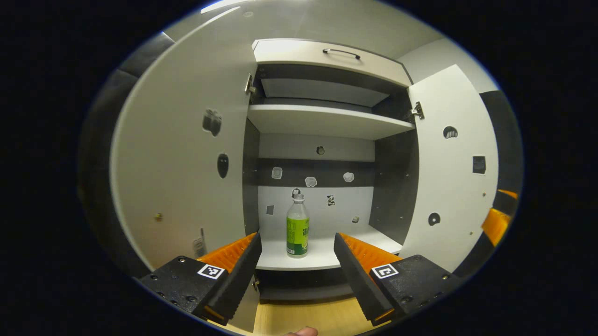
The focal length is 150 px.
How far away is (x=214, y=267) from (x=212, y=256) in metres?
0.026

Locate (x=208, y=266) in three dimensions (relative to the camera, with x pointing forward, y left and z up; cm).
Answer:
(6.4, 5.8, -7.1)

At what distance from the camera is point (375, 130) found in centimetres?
42.8

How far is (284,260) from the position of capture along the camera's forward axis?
34.3 cm

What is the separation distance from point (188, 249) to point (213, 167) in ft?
0.384

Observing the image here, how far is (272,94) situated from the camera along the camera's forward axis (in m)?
0.518

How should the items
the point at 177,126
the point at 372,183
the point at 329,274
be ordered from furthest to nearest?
the point at 372,183, the point at 329,274, the point at 177,126

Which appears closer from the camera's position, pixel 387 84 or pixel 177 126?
pixel 177 126

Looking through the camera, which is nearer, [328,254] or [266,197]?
[328,254]

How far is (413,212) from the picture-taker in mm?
323

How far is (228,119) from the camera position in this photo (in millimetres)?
197

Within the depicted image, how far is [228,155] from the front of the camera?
214mm

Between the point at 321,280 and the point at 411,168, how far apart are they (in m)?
0.550

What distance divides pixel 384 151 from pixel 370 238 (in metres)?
0.382

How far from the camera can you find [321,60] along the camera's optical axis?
0.291m

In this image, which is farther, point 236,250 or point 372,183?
point 372,183

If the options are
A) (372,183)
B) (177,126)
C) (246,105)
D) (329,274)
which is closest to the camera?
(177,126)

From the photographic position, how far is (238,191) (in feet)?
0.877

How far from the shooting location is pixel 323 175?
1.839 ft

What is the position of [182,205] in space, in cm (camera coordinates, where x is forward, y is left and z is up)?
(10.3, 10.5, -3.7)

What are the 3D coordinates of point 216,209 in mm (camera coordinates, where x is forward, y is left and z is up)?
(170, 109, -59)

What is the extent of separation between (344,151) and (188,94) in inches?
21.80

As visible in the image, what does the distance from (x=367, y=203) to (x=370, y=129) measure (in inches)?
14.18
